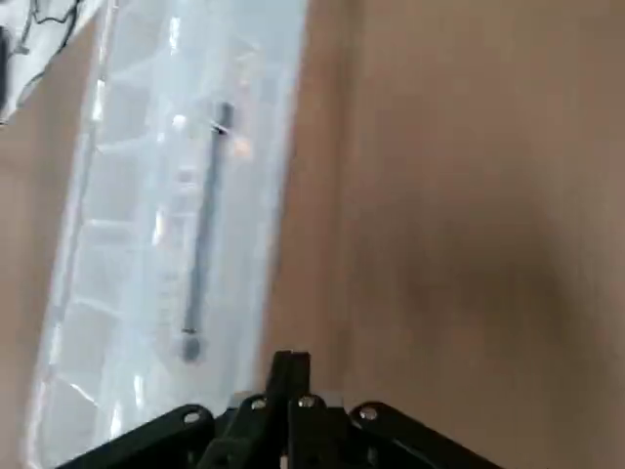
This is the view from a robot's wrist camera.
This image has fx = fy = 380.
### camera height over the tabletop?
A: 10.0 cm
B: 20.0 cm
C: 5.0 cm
B

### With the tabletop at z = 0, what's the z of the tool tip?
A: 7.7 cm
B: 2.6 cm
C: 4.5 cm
A

